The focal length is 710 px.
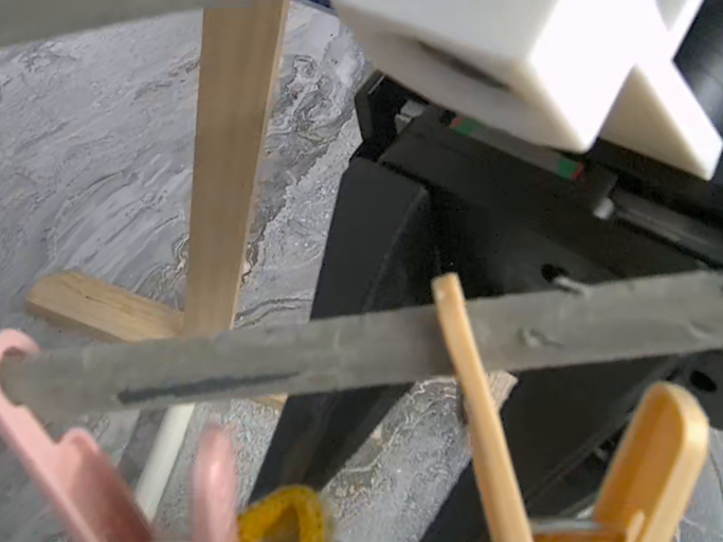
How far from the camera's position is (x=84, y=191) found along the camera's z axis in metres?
0.471

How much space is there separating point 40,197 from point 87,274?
68 mm

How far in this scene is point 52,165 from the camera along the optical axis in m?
0.476

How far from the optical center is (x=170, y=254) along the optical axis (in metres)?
0.464

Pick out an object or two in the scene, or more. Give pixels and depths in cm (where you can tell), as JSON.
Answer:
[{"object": "orange clip", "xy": [658, 484], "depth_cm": 11.4}, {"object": "grey hanger", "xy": [261, 377]}]

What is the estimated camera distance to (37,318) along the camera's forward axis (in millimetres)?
412

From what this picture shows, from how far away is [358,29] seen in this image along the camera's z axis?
0.359 ft

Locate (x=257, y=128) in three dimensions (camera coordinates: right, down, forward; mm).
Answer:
(-41, -52, 267)

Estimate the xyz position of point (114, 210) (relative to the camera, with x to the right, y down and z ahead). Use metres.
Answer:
(-0.172, -0.040, 0.470)

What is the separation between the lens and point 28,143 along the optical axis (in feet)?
1.580

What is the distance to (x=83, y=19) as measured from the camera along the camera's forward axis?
0.232ft

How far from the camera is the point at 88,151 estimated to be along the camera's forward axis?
0.491 metres
